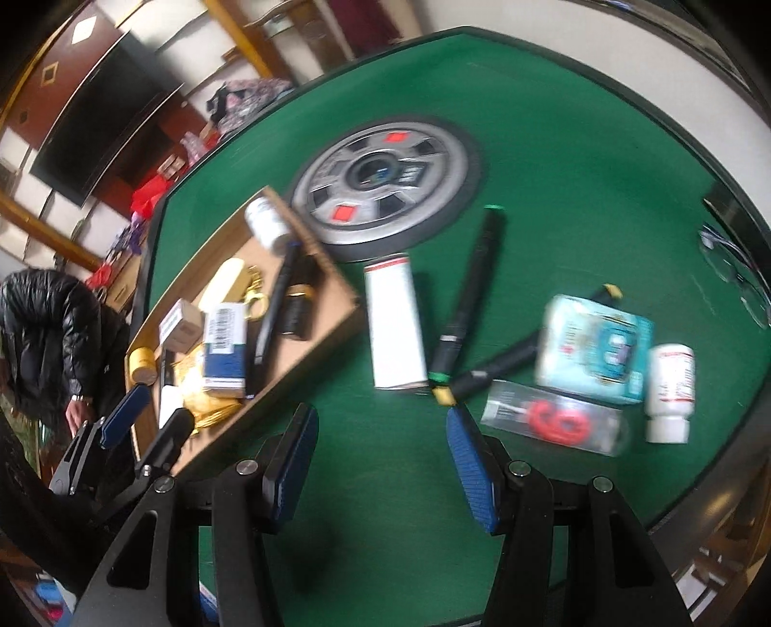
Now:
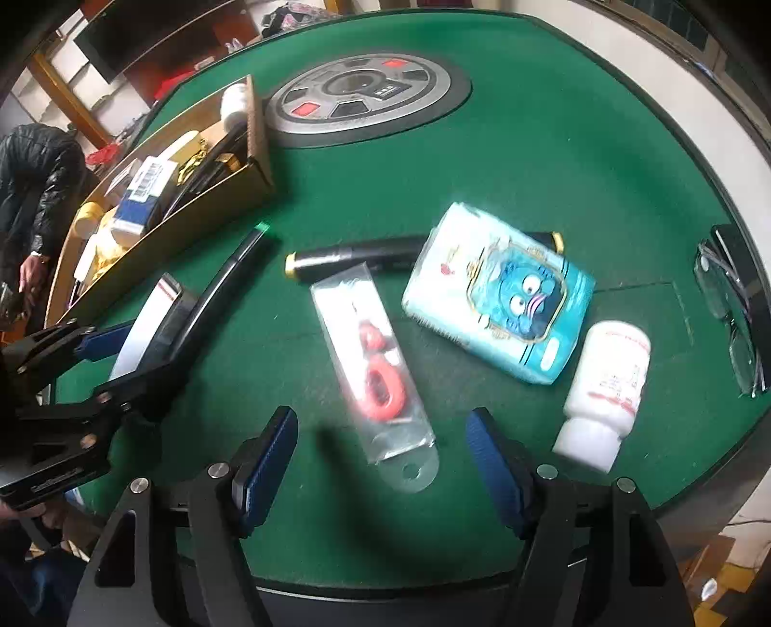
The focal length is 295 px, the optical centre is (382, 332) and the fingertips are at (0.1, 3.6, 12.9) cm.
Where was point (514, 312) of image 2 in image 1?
[612, 364]
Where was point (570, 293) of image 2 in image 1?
[639, 337]
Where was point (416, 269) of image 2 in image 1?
[547, 356]
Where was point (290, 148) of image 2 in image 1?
[353, 262]
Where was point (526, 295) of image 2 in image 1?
[616, 350]
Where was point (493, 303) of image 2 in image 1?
[598, 362]
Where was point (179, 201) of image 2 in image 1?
[268, 343]
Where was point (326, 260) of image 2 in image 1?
[478, 378]
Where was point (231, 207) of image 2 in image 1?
[339, 344]
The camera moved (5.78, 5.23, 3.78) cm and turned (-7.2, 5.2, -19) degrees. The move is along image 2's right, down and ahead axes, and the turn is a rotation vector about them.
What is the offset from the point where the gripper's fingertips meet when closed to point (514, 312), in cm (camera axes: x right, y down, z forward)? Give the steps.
Same point in image 1: (612, 364)
Lens distortion: too large to triangulate
Depth by eye ≈ 11.5 cm
Right of the camera ≈ 5.6 cm
Down from the camera ≈ -0.8 cm
Offset = (right, down, depth) - fingertips = (5.6, -0.8, 11.5) - (0.1, 3.6, 12.9) = (5.5, -4.4, -1.4) cm
Between the fingers? no
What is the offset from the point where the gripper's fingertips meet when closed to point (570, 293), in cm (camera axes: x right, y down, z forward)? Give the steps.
Same point in image 1: (639, 337)
Lens distortion: too large to triangulate
Depth by eye ≈ 11.0 cm
Right of the camera ≈ 8.3 cm
Down from the camera ≈ -1.7 cm
Offset = (right, down, depth) - fingertips = (8.3, -1.7, 11.0) - (0.1, 3.6, 12.9) = (8.2, -5.3, -1.9) cm
Between the fingers? no
